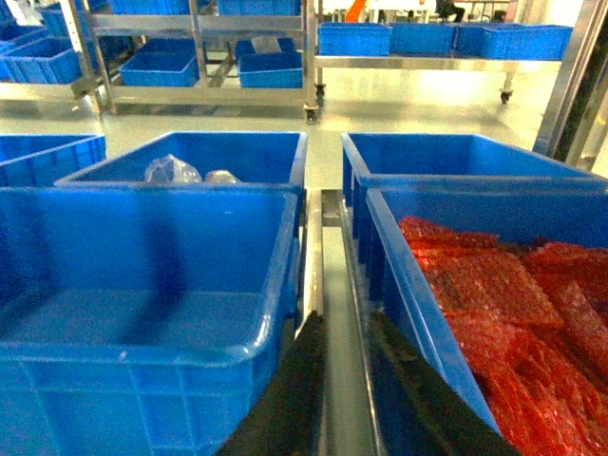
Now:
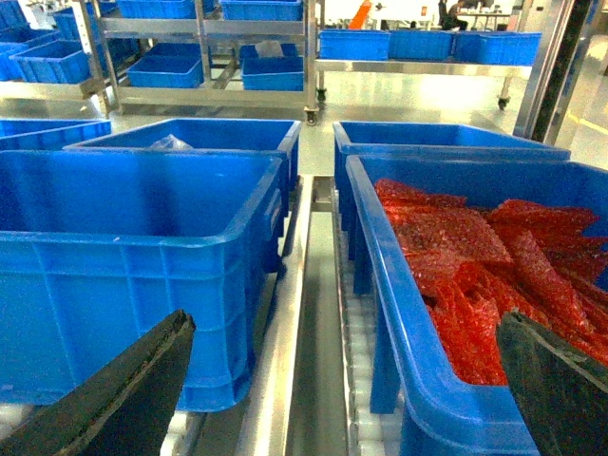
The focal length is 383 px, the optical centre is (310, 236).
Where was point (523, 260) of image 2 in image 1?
[573, 319]
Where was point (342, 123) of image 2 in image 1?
[351, 137]
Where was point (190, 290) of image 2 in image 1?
[212, 407]
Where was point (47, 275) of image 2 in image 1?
[38, 393]
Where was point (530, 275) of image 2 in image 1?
[583, 340]
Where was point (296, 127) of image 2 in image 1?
[304, 143]
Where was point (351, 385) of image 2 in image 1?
out of view
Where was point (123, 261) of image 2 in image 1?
[130, 377]
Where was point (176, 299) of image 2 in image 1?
[195, 415]
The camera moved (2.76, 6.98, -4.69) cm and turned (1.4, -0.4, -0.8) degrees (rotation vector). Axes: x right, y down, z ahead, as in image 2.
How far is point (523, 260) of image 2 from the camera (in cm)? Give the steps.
Same point in image 1: (573, 319)
Lens distortion: small
Without the rotation = (573, 319) rotated by (-1.4, 0.4, 0.8) degrees = (577, 333)
Parallax in y = 333 − 260 = 73 px
Pixels from centre = 333 − 236 = 97 px
Depth = (focal length × move down − pixels from centre × move ahead) / parallax = (383 × 6.98 − 97 × (-4.69)) / 73 = (2673.34 − (-454.93)) / 73 = 3128.27 / 73 = 42.9 cm
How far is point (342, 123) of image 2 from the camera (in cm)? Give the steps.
Same point in image 1: (351, 137)
Lens distortion: small
Without the rotation = (351, 137) rotated by (-1.4, 0.4, 0.8) degrees = (355, 147)
Parallax in y = 147 − 123 = 24 px
Pixels from centre = 147 − 236 = -89 px
Depth = (focal length × move down − pixels from centre × move ahead) / parallax = (383 × 6.98 − (-89) × (-4.69)) / 24 = (2673.34 − 417.41) / 24 = 2255.93 / 24 = 94.0 cm
